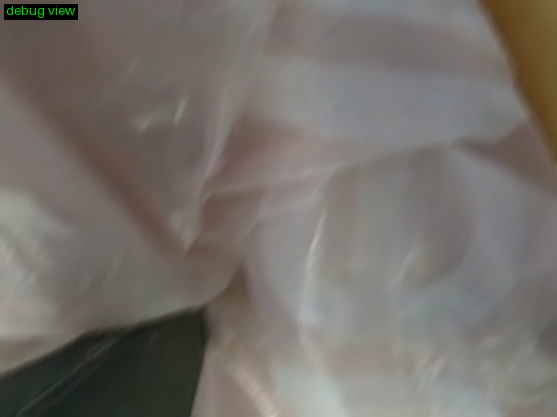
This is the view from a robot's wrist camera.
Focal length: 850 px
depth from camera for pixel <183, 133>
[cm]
11.4 centimeters
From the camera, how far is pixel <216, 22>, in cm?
11.2 centimeters
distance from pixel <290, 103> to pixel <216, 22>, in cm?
1.4 centimeters
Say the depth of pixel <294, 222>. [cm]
12.1 centimeters
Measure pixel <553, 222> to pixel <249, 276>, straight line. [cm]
4.7 centimeters
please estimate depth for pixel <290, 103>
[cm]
11.6 centimeters
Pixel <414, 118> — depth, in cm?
11.8 centimeters
